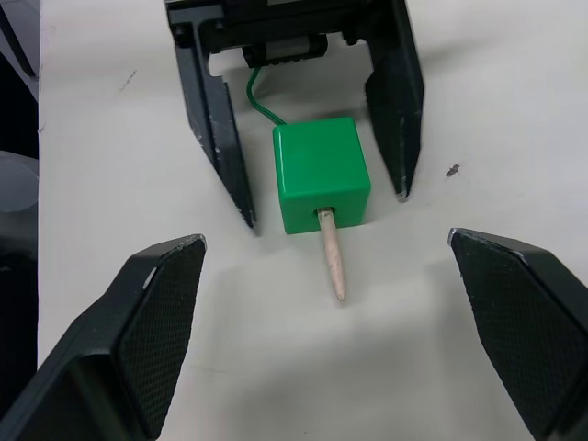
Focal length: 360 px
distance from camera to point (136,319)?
It's about 6 centimeters away.

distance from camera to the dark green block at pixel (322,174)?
It's about 11 centimeters away.

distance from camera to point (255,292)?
It's about 12 centimeters away.

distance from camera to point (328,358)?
It's about 11 centimeters away.

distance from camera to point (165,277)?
It's about 7 centimeters away.

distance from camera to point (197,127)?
It's about 12 centimeters away.

